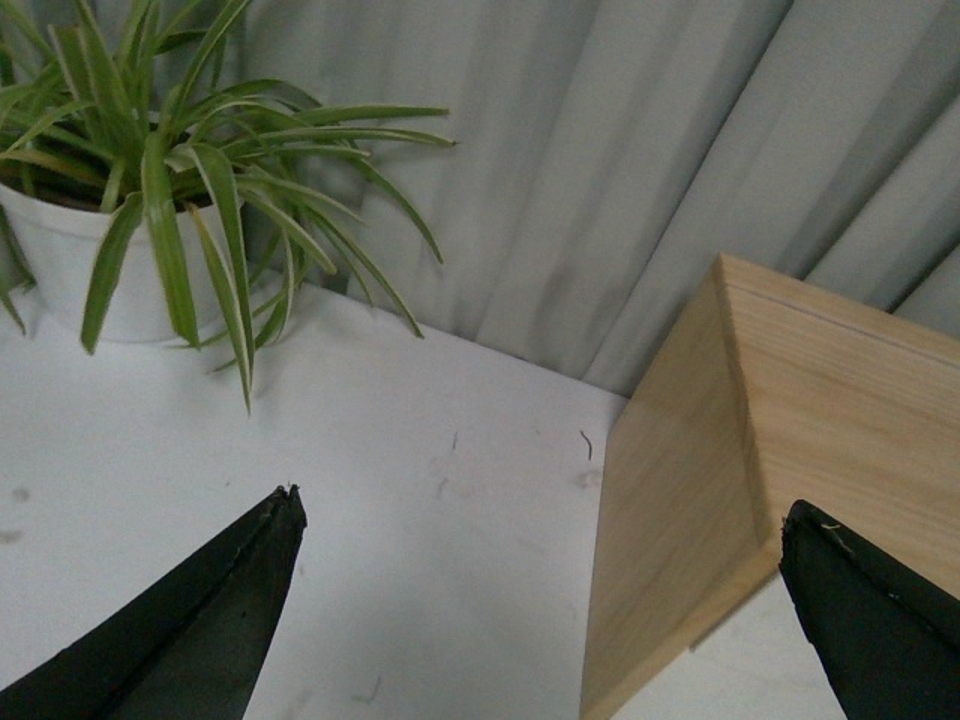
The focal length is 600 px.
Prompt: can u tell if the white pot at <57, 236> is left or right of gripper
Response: left

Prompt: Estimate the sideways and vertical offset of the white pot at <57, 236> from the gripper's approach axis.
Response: left 29.4 cm / down 5.3 cm

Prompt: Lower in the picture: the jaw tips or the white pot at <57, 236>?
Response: the jaw tips

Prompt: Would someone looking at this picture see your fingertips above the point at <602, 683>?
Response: yes

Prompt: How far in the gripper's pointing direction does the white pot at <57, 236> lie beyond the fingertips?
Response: around 31.5 cm

